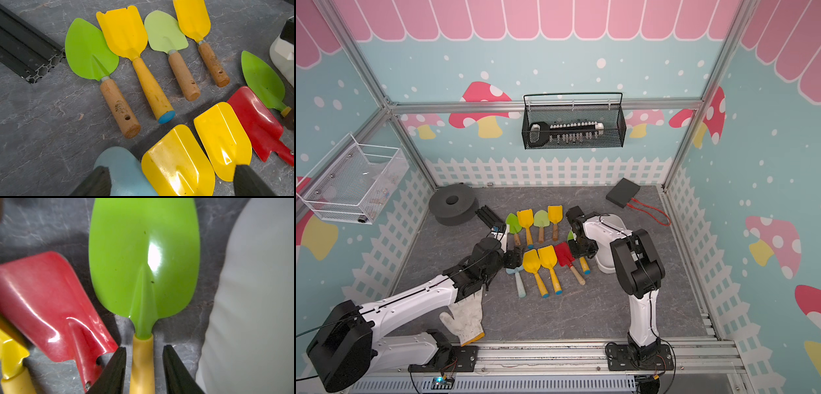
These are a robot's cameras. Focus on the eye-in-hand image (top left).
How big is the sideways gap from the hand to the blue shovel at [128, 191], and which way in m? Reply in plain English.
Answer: 0.046 m to the left, more or less.
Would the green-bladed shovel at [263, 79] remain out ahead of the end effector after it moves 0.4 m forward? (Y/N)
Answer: N
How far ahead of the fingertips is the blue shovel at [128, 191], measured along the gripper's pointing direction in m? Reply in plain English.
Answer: Approx. 0.058 m.
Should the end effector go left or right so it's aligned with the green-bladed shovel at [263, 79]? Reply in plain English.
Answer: For the green-bladed shovel at [263, 79], it's right.
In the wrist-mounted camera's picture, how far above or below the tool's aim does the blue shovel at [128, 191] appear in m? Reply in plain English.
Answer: Jog 0.107 m down.
